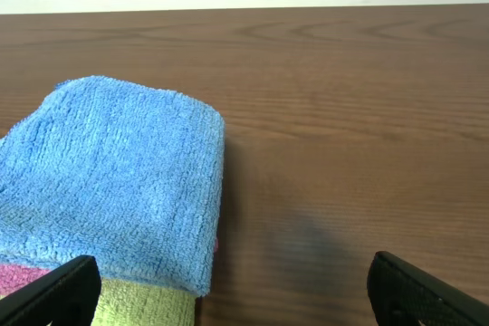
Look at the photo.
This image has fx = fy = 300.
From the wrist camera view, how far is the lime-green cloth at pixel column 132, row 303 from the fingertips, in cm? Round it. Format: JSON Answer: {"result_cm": 12}
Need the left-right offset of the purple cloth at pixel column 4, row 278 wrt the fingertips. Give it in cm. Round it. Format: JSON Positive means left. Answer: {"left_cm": 13}
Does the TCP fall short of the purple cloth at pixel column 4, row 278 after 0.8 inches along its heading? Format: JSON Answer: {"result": true}
